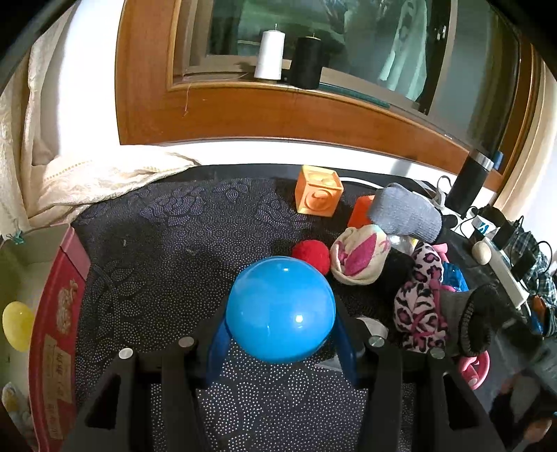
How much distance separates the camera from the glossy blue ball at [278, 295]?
Around 3.0 inches.
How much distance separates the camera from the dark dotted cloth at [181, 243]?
Around 8.9 inches.
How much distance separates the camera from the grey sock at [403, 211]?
Around 7.8 inches.
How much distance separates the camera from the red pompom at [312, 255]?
Around 7.8 inches.
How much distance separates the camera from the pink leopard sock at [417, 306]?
Around 6.3 inches.
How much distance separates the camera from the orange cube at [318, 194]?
Around 10.9 inches.
